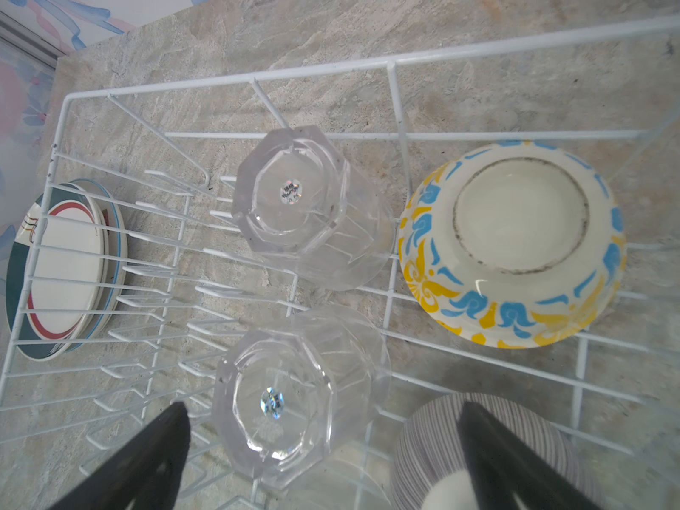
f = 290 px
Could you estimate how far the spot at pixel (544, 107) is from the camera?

The camera is 21.4 cm from the spot at pixel (544, 107).

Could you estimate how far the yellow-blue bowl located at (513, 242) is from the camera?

The camera is 13.6 cm from the yellow-blue bowl located at (513, 242).

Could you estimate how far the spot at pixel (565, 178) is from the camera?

The camera is 13.3 cm from the spot at pixel (565, 178).

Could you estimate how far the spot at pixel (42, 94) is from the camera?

The camera is 51.7 cm from the spot at pixel (42, 94).

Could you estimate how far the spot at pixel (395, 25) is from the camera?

The camera is 26.5 cm from the spot at pixel (395, 25).

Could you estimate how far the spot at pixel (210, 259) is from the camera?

The camera is 30.4 cm from the spot at pixel (210, 259).

